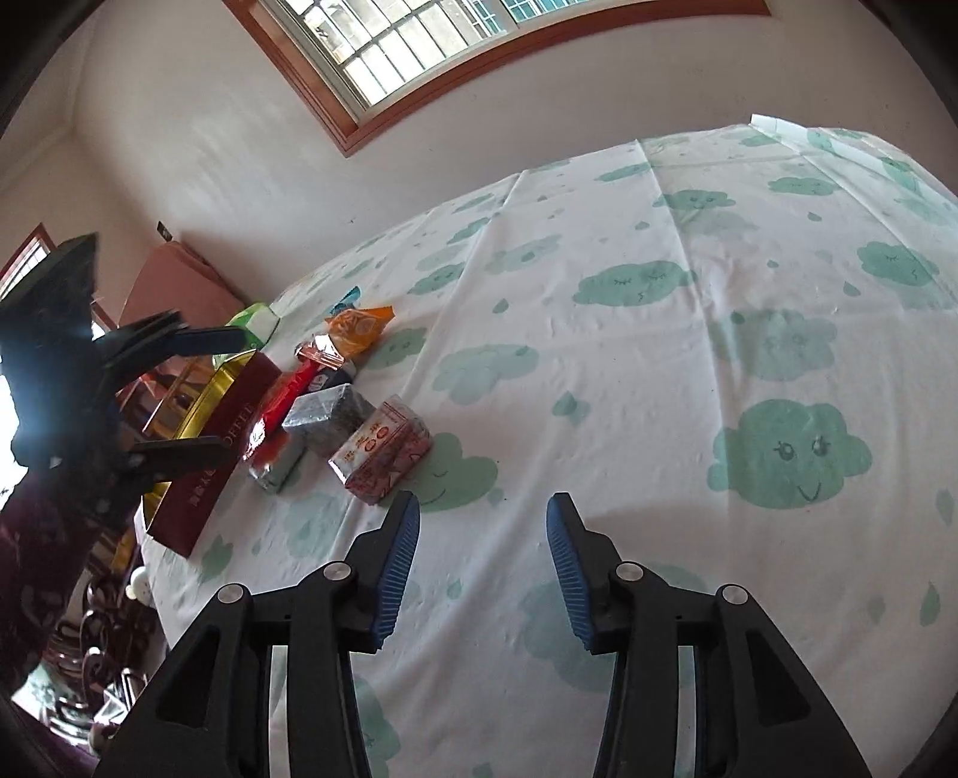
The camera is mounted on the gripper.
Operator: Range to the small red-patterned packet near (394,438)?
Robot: 17.1 cm
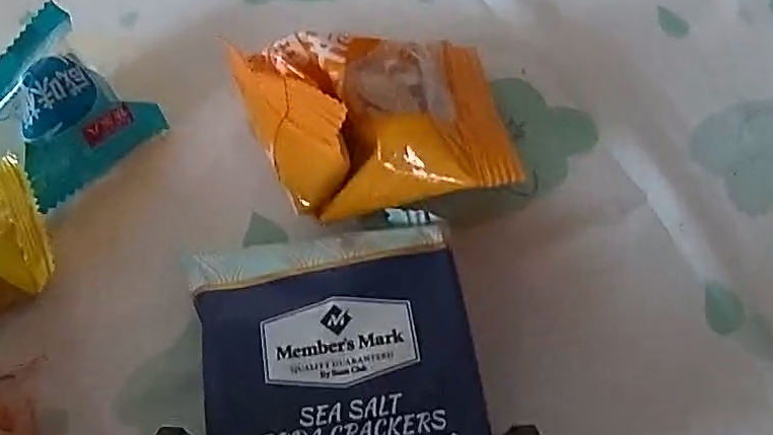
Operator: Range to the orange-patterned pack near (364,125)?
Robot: 12.3 cm
